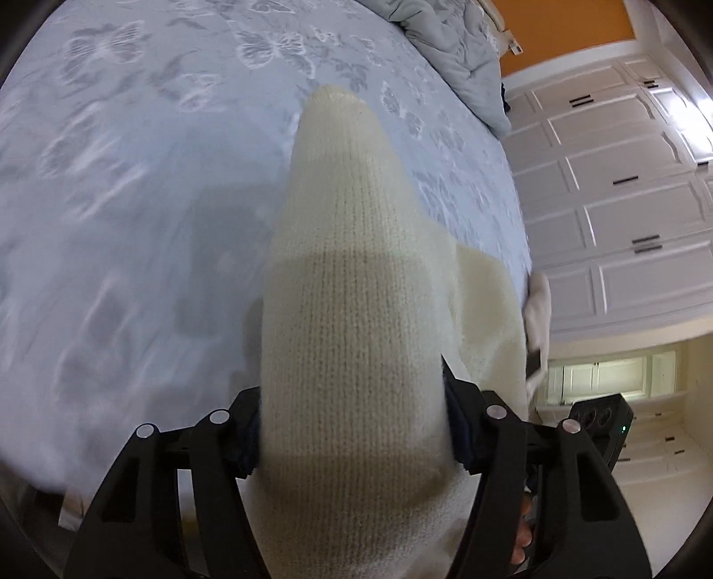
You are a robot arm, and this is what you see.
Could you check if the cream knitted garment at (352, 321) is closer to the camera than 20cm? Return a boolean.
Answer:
True
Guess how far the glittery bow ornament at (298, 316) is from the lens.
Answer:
I can't find the glittery bow ornament in this picture.
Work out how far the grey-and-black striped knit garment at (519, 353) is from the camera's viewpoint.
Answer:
This photo doesn't show any grey-and-black striped knit garment.
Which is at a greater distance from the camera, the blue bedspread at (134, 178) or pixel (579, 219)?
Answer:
Probably pixel (579, 219).
